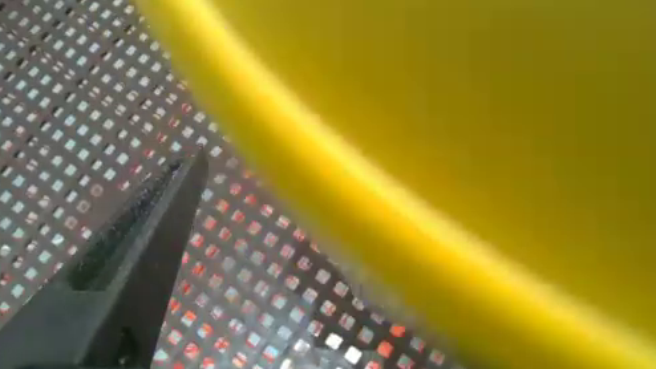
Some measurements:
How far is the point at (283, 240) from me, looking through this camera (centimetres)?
About 24.6 cm from the camera.

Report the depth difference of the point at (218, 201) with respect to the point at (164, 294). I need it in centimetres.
15.4 cm behind.

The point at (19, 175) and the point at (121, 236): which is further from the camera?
That's the point at (19, 175).

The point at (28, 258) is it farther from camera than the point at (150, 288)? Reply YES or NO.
YES

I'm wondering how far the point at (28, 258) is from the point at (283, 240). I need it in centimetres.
Looks like 15.4 cm.

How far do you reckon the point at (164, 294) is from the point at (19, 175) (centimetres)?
Roughly 23.8 cm in a straight line.

